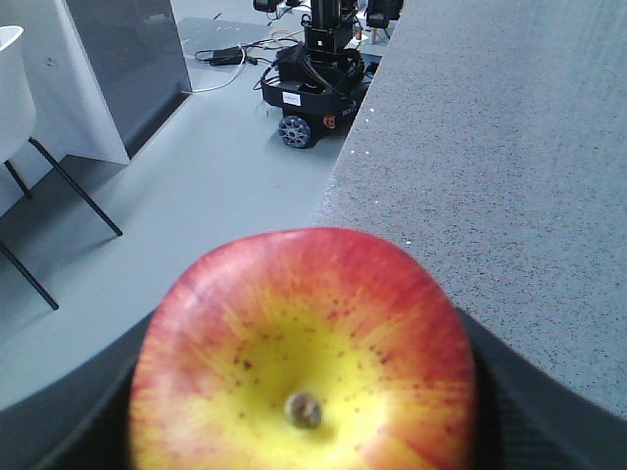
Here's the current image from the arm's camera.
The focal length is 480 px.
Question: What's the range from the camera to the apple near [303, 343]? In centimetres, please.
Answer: Depth: 8.5 centimetres.

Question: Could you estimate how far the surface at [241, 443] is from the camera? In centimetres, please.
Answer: The surface at [241, 443] sits about 7.6 centimetres away.

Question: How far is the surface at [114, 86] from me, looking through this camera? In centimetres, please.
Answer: 201.0 centimetres.

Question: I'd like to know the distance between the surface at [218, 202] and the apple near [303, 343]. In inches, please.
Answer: 75.3 inches

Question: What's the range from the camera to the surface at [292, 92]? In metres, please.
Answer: Its depth is about 2.041 metres.

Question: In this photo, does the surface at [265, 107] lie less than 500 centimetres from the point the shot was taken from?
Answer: yes

